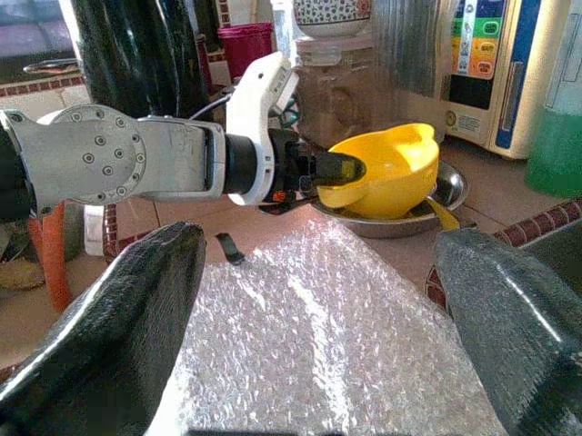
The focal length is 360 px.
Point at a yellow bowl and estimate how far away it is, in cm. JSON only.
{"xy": [398, 154], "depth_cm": 37.4}
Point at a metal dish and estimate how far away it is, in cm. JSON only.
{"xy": [451, 193], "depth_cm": 34.7}
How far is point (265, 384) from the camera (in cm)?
20.4
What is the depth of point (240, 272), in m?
0.289
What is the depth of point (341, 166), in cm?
31.7
